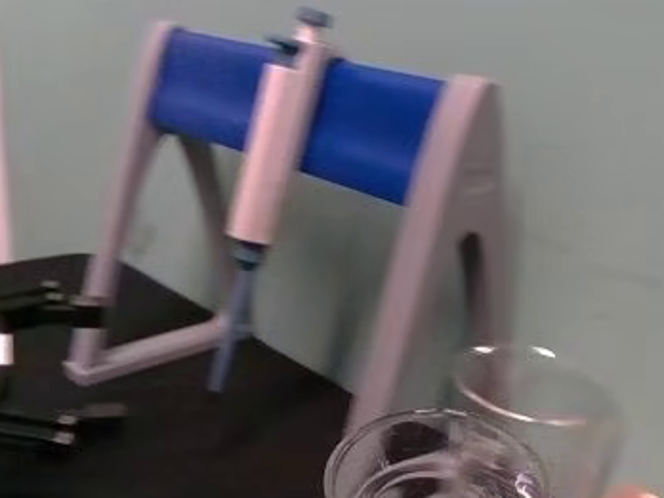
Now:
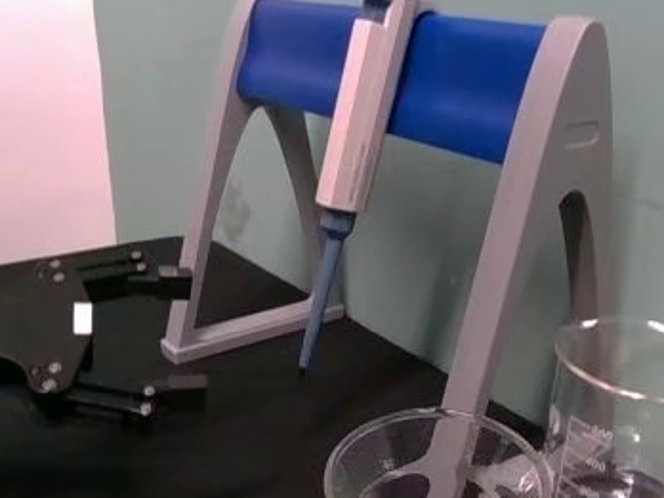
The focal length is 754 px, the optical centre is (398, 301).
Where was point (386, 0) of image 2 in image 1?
[298, 48]
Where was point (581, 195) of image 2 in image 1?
[477, 236]
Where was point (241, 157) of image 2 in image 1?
[148, 182]
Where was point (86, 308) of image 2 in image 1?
[1, 338]
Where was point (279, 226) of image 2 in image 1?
[185, 248]
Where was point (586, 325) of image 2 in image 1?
[481, 351]
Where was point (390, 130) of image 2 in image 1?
[301, 168]
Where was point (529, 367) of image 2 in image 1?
[429, 388]
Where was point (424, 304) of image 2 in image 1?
[330, 327]
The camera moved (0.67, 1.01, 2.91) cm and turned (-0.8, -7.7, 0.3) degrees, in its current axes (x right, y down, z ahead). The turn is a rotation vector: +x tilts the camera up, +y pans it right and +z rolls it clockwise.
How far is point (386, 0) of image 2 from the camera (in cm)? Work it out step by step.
In image 1: (298, 48)
Lens distortion: small
With the camera's turn undone = (298, 48) rotated by (0.8, 7.7, -0.3) degrees = (398, 39)
Shift in y = 39 - 0 = 39 px
Pixels from centre = 39 - 301 = -262 px
Depth = (focal length × move down - pixels from centre × move ahead) / shift = (754 × 1.01 - (-262) × 2.91) / 39 = (761.54 - (-762.42)) / 39 = 1523.96 / 39 = 39.1 cm
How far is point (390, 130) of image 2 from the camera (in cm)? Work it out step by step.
In image 1: (301, 168)
Lens distortion: small
With the camera's turn undone = (301, 168) rotated by (0.8, 7.7, -0.3) degrees = (402, 158)
Shift in y = 158 - 130 = 28 px
Pixels from centre = 158 - 301 = -143 px
Depth = (focal length × move down - pixels from centre × move ahead) / shift = (754 × 1.01 - (-143) × 2.91) / 28 = (761.54 - (-416.13)) / 28 = 1177.67 / 28 = 42.1 cm
